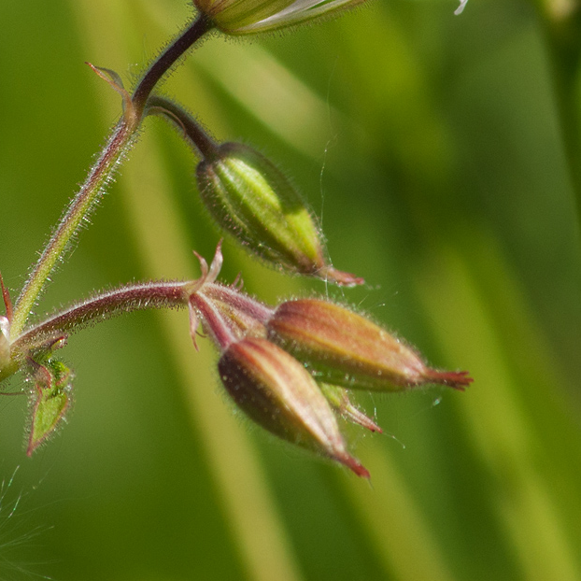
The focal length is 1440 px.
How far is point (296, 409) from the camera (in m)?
0.082
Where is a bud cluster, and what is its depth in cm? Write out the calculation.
Location: (305, 362)
Endpoints: (191, 318), (462, 388)
Span in pixels = √((462 - 191)² + (388 - 318)²) = 280 px
Real span ≈ 1.6 cm
Depth = focal length · real span / span in pixels = 1440 · 1.6 / 280 = 8.2 cm
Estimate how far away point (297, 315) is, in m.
0.085
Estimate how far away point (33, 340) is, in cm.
8.4
